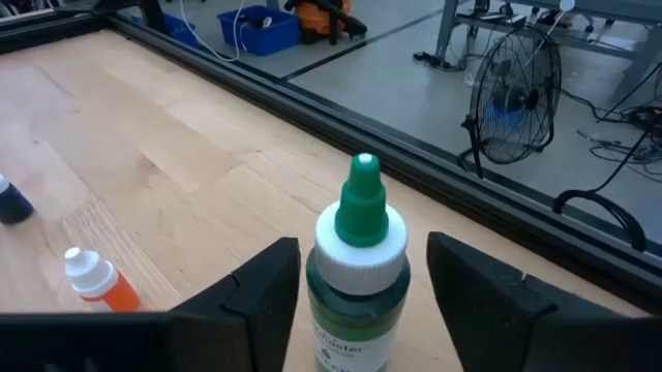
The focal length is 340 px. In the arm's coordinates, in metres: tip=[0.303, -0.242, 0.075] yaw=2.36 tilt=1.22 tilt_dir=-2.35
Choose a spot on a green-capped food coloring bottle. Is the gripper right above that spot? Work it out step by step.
Green-capped food coloring bottle: pixel (361, 271)
Spot straight below the gripper: (366, 245)
Offset right in the picture: about -0.003 m
Offset up in the picture: about -0.016 m
Picture right, in the arm's axes = (cos(yaw), sin(yaw)) = (cos(2.36), sin(2.36)) = (-0.710, 0.704)
Picture up, in the arm's axes = (-sin(yaw), cos(yaw)) = (-0.704, -0.710)
Move = offset right * picture right + offset up * picture up = -0.003 * (-0.710, 0.704) + (-0.016) * (-0.704, -0.710) = (0.013, 0.009) m
Goal = tip + move = (0.303, -0.242) + (0.013, 0.009) = (0.316, -0.233) m
Length of the move = sqrt(0.013^2 + 0.009^2) = 0.016 m
Lined up (within 0.02 m)? 0.016 < 0.02, so yes
